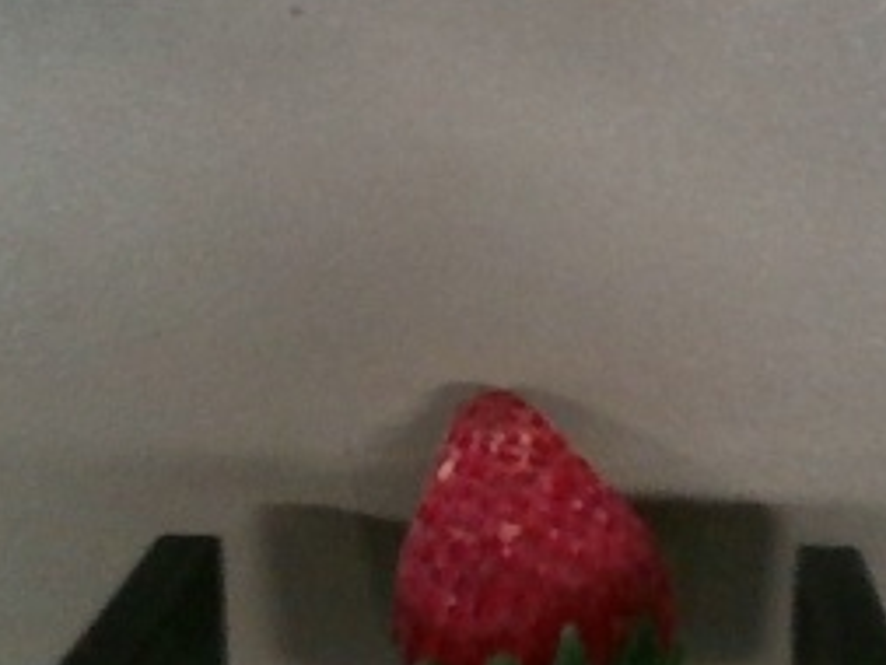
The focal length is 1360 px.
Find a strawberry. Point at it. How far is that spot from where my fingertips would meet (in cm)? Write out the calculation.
Where the fingertips would meet: at (507, 650), depth ≈ 16.4 cm
Strawberry: at (530, 575), depth ≈ 13.6 cm
Forward = object depth - fingertip depth = 13.6 - 16.4 = -2.8 cm
Right of the fingertips ≈ 0.4 cm
Down from the fingertips ≈ -1.8 cm
Total distance = √(forward² + right² + down²) = √((-2.8)² + 0.4² + (-1.8)²) = 3.4 cm
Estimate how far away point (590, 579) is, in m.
0.137
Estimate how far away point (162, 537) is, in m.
0.154
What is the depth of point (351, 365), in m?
0.151
